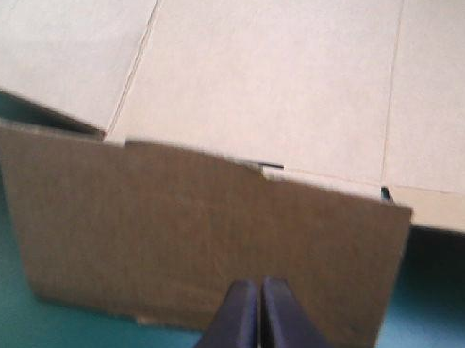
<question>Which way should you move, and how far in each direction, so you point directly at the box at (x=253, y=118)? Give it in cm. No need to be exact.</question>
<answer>0 to the left, 1 up</answer>
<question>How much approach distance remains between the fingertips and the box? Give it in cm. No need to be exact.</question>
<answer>20</answer>
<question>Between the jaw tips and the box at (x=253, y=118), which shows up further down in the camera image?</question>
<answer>the jaw tips</answer>
